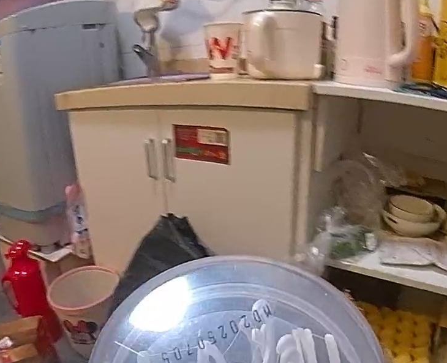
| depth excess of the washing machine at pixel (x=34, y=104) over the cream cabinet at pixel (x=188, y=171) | 16.3 cm |
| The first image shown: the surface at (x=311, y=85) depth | 66.2 cm |
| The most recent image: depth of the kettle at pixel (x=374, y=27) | 66.1 cm |
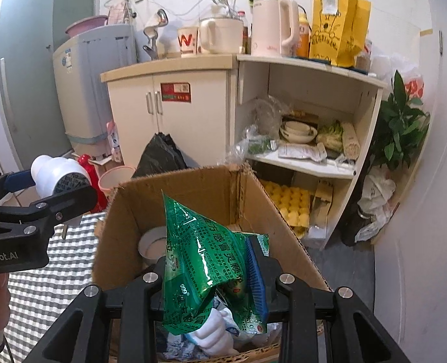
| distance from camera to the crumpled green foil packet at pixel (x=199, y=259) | 8.1 cm |
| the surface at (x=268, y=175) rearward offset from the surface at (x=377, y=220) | 34.6 cm |
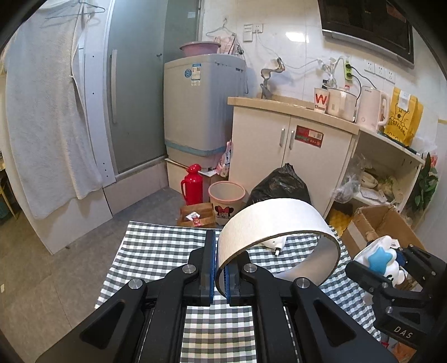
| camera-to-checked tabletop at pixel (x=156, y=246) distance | 36.3 cm |
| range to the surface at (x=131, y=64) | 81.6 cm |
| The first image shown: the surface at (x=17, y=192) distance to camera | 112.4 cm |
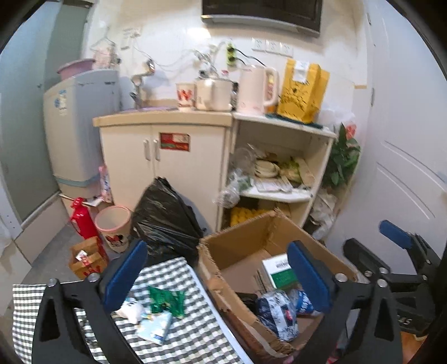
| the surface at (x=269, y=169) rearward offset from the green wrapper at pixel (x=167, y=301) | 67.1 cm |
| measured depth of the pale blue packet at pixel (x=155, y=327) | 22.5 cm |
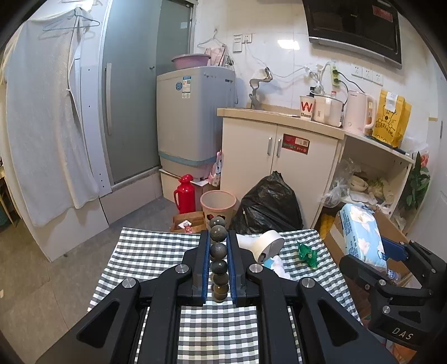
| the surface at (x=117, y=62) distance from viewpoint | 77.6 cm |
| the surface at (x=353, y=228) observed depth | 12.3 cm |
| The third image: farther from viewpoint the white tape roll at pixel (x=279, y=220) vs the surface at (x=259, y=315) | the white tape roll at pixel (x=279, y=220) |
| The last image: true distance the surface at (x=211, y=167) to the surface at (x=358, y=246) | 115.6 cm |
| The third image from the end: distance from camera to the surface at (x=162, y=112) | 120.4 cm |
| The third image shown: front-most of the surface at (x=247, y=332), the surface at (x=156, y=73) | the surface at (x=247, y=332) |
